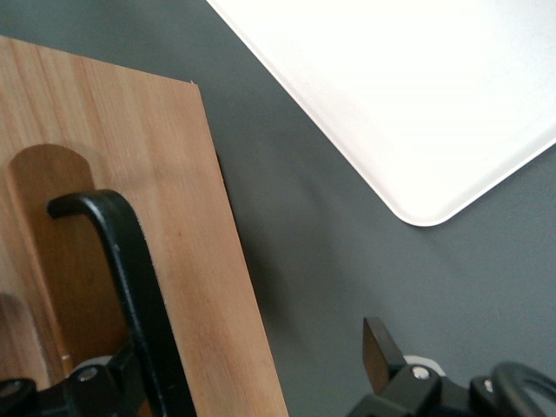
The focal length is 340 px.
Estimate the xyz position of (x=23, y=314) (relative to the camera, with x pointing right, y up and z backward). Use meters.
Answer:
(-0.091, -0.037, -0.117)

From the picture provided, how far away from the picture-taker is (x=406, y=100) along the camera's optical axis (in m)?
0.31

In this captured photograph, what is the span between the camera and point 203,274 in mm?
180

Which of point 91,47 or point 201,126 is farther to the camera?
point 91,47

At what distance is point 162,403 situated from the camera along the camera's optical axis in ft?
0.36

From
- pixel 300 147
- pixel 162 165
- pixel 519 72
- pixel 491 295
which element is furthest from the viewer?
pixel 300 147

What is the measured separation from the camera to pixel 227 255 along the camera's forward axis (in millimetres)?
197

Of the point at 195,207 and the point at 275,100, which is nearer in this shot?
the point at 195,207

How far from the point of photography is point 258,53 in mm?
369

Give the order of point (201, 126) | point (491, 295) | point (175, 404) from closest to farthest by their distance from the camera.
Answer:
point (175, 404) < point (201, 126) < point (491, 295)

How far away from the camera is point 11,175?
0.12 metres

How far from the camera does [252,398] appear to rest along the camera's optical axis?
186 millimetres

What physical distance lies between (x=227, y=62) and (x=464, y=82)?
0.25 metres

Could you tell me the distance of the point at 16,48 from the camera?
12.7cm

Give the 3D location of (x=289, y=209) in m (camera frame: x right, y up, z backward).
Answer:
(0.009, -0.001, -0.388)

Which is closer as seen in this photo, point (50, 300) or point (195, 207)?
point (50, 300)

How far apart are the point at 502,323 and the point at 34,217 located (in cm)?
36.3

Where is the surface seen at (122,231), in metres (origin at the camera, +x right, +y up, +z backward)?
(-0.053, -0.008, -0.112)

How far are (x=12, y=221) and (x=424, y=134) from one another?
30.5 cm

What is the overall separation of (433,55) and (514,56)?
0.199ft

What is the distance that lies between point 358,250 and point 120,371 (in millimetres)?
286

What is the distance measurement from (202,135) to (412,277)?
9.95 inches

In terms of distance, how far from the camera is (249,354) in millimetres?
193
